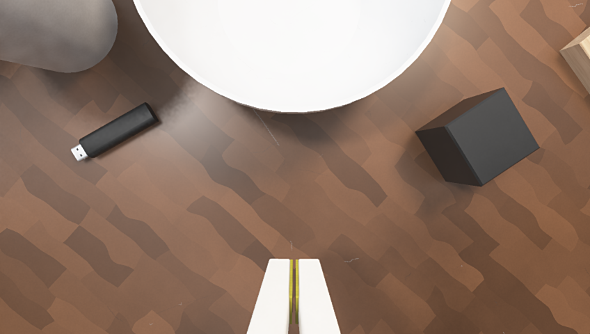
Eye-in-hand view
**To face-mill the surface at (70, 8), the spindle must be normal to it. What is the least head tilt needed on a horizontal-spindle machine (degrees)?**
7

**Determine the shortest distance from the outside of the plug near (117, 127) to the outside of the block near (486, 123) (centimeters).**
14.5

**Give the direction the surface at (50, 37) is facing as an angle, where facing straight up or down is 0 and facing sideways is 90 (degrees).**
84

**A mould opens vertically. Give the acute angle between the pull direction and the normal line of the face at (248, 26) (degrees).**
0

